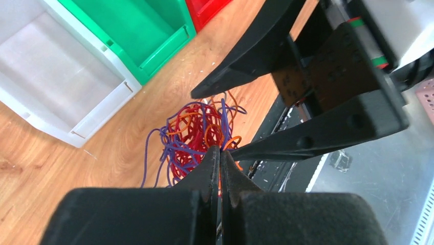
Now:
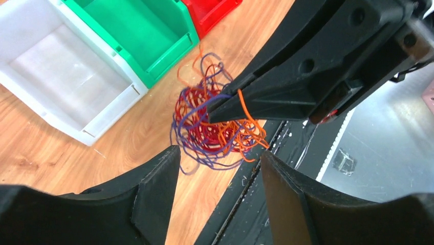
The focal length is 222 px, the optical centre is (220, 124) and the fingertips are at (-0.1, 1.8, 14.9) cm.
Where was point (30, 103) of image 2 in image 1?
[10, 102]
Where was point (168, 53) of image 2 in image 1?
[163, 48]
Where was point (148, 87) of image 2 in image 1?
[141, 83]
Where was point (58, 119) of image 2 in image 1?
[43, 121]
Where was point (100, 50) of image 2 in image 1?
[88, 44]
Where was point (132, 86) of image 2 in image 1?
[125, 83]
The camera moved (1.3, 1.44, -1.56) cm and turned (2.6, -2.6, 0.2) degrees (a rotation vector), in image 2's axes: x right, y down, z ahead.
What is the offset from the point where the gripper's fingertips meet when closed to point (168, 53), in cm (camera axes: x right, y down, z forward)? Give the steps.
In image 1: (163, 48)
Lens distortion: small
Corrected for the turn = (163, 48) rotated by (-2.6, 2.6, -0.2) degrees = (174, 60)
Disparity in y = 60 - 53 = 7 px, too small to triangulate
Depth by eye: about 34.5 cm
Right of the camera: about -8.3 cm
Down from the camera: about -11.1 cm
From the fingertips = (right, down, depth) - fingertips = (-8.3, -11.1, 34.5) - (-0.1, 1.8, 14.9) = (-8.2, -12.9, 19.6) cm
Would closing now pinch that exact spot? no
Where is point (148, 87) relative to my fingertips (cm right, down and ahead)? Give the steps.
In image 1: (141, 83)
Lens distortion: small
Corrected for the turn = (141, 83) rotated by (-2.6, 2.6, -0.2) degrees = (153, 94)
Disparity in y = 94 - 87 = 7 px, too small to triangulate
Depth by eye: about 34.2 cm
Right of the camera: about -11.3 cm
Down from the camera: about -5.9 cm
From the fingertips = (right, down, depth) - fingertips = (-11.3, -5.9, 34.2) - (-0.1, 1.8, 14.9) = (-11.2, -7.7, 19.3) cm
Would closing now pinch that exact spot? no
